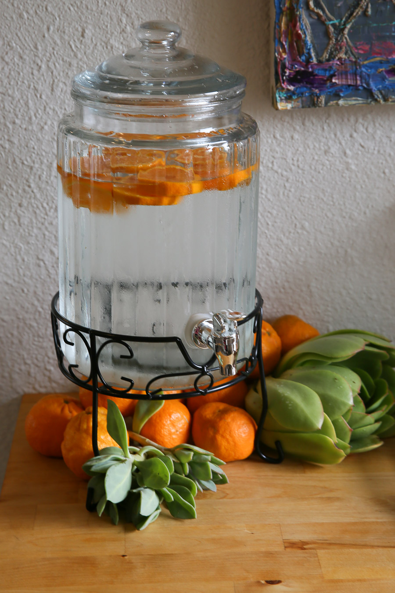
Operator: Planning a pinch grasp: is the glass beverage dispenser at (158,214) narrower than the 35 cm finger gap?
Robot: Yes.
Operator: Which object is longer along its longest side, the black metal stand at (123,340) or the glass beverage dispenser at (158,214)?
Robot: The glass beverage dispenser.
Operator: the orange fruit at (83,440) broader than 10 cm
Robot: No.
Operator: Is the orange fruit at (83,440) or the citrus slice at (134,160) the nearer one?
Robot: The citrus slice.
